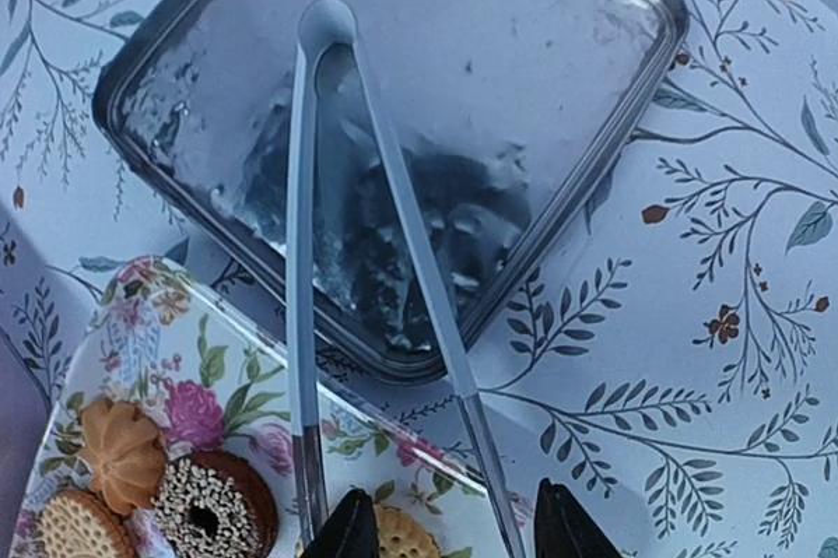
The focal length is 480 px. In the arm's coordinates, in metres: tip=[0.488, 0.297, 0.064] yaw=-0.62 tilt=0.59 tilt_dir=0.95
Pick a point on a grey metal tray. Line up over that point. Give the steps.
Grey metal tray: at (523, 46)
Going straight down, the gripper lands at: (455, 460)
Error right in the picture ≈ 0.029 m
Error up in the picture ≈ 0.139 m
Picture right, in the arm's axes = (cos(yaw), sin(yaw)) = (cos(-0.62), sin(-0.62)) = (0.814, -0.581)
Picture up, in the arm's axes = (-sin(yaw), cos(yaw)) = (0.581, 0.814)
Move = error right * picture right + error up * picture up = 0.029 * (0.814, -0.581) + 0.139 * (0.581, 0.814) = (0.104, 0.096) m
Target = tip + move = (0.488, 0.297) + (0.104, 0.096) = (0.592, 0.393) m
Distance to move = sqrt(0.104^2 + 0.096^2) = 0.142 m
Already lined up (within 0.02 m)? 0.142 >= 0.02, so no
